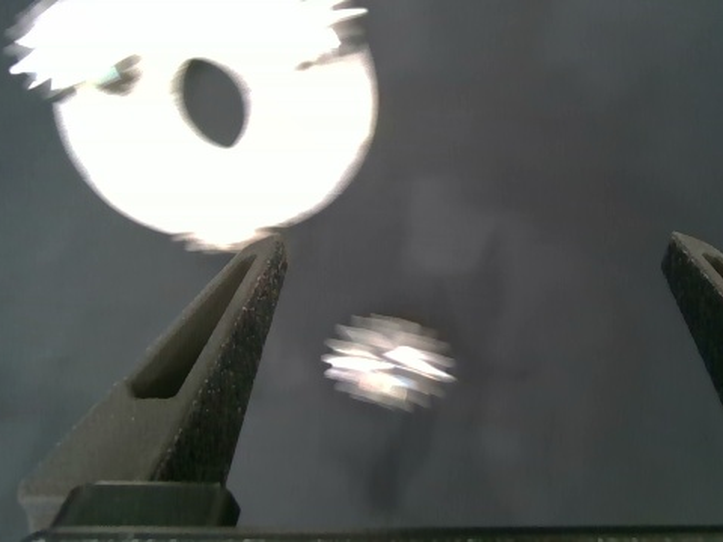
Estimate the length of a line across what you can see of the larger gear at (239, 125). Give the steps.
True size ≈ 15.2 cm
Edge pixels: (57, 125), (374, 125)
Apparent size = 374 − 57 = 317 px
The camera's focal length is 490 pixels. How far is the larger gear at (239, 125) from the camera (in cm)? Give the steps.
Depth = focal length × true size / apparent size = 490 × 15.2 / 317 = 23.5 cm
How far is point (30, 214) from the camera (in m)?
0.242
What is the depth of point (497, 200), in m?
0.266
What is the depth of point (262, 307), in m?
0.106
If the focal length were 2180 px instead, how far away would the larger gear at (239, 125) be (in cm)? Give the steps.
Depth = focal length × true size / apparent size = 2180 × 15.2 / 317 = 104.5 cm
